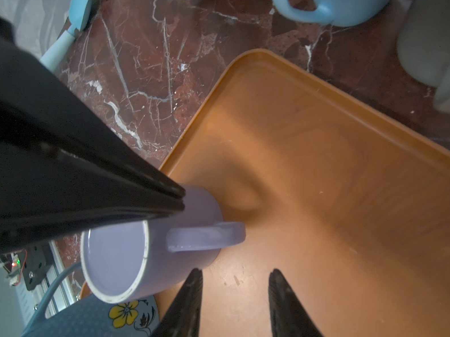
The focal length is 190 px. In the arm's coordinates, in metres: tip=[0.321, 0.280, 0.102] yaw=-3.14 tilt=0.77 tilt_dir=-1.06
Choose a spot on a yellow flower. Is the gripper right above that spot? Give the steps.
Yellow flower: at (126, 313)
Spot straight below the gripper: (272, 245)
Error right in the image ≈ -0.140 m
Error up in the image ≈ -0.065 m
Image right, in the arm's axes = (cos(yaw), sin(yaw)) = (cos(-3.14), sin(-3.14)) = (-1.000, -0.002)
Image up, in the arm's axes = (-sin(yaw), cos(yaw)) = (0.002, -1.000)
Move = error right × image right + error up × image up = -0.140 × (-1.000, -0.002) + (-0.065) × (0.002, -1.000) = (0.140, 0.065) m
New position = tip + move = (0.321, 0.280) + (0.140, 0.065) = (0.461, 0.345) m
Length of the move = √(0.140² + 0.065²) = 0.154 m
Lined up (within 0.02 m)? 0.154 ≥ 0.02, so no
